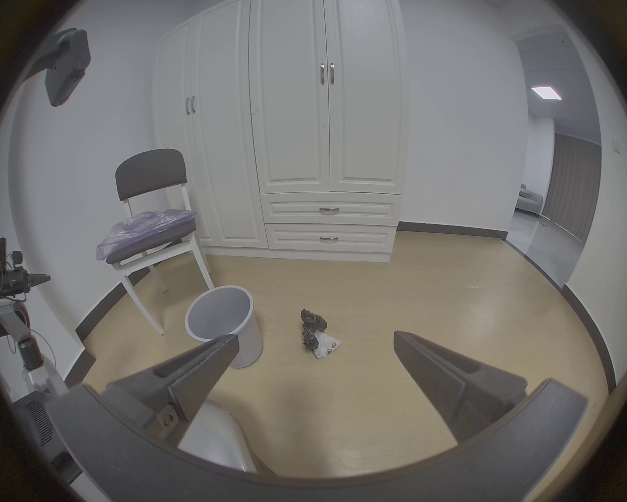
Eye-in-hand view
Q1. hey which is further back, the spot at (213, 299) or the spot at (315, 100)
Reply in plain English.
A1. Probably the spot at (315, 100).

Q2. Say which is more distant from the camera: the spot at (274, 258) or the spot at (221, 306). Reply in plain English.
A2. The spot at (274, 258), it's more distant.

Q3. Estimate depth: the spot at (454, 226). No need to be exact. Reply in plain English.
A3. It's about 1.36 m away.

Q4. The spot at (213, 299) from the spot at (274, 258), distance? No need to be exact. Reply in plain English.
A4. 0.63 m or so.

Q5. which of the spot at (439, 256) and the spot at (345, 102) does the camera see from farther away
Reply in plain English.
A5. The spot at (439, 256) is further away.

